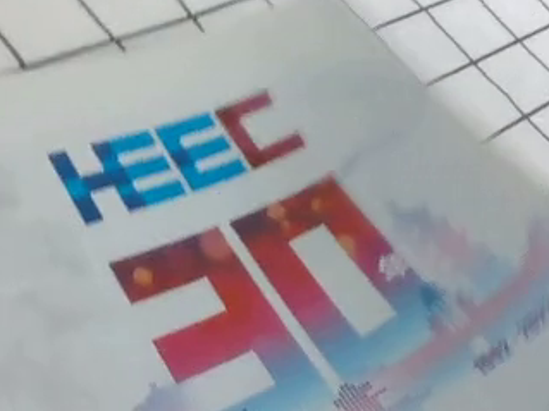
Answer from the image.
1. From this vantage point, how far off is the spot at pixel (124, 40)? (Unit: cm)
49.7 cm.
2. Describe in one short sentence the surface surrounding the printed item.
It is a white surface marked with a grid of dark lines.
3. Let me check the distance from the spot at pixel (295, 181) to the cover at (245, 324). (Unit: cm)
9.3 cm.
4. What's the distance from my viewpoint to the cover at (245, 324)? (Unit: cm)
41.6 cm.
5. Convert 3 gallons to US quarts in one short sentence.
Three US gallons equal 12 US quarts.
6. Find the depth of the spot at pixel (353, 341). (Unit: cm)
43.7 cm.
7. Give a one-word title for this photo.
Anniversary
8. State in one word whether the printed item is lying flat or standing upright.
Flat
